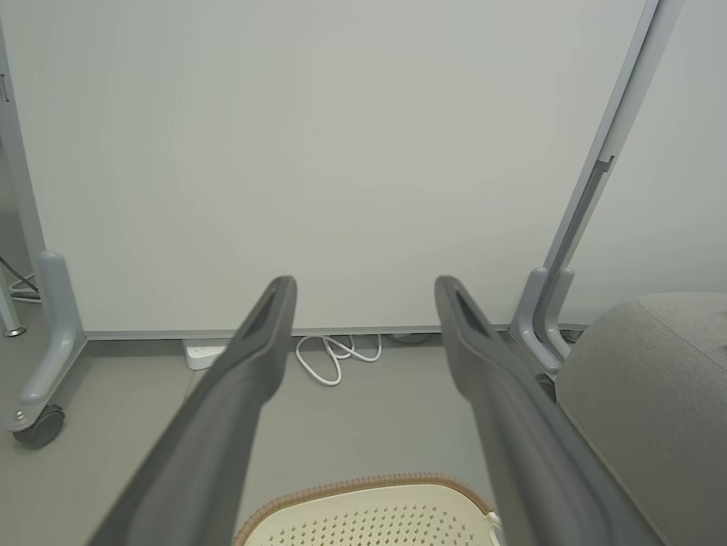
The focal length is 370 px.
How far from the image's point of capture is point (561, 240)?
2.679 ft

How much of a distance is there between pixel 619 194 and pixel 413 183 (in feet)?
1.573

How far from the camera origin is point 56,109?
51.8 cm

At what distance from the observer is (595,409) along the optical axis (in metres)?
0.569

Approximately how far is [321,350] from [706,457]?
676mm

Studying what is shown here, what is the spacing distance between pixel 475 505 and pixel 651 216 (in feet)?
2.565

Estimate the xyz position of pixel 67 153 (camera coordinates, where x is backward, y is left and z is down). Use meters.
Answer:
(-0.548, 0.441, -0.177)

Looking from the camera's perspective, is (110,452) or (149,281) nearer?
(110,452)

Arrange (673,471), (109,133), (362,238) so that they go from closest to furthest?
1. (673,471)
2. (109,133)
3. (362,238)

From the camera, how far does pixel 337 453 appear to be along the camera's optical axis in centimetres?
64.7

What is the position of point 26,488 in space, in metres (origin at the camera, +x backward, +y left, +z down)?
(-0.525, 0.480, 0.308)

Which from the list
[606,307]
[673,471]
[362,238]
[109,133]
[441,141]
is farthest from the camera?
[606,307]

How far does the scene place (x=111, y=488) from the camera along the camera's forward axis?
0.543 meters

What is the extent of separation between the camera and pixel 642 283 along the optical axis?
93.8 cm

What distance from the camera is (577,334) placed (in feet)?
3.299

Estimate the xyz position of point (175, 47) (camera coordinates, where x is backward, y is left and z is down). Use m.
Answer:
(-0.507, 0.262, -0.314)

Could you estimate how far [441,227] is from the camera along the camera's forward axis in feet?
2.416

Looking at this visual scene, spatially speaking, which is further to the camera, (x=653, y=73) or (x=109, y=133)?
(x=653, y=73)

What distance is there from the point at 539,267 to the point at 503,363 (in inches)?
34.07

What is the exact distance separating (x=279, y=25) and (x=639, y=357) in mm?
696

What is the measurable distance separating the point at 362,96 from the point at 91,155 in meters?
0.422

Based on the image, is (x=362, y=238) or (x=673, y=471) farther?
(x=362, y=238)

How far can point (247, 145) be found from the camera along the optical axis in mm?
592
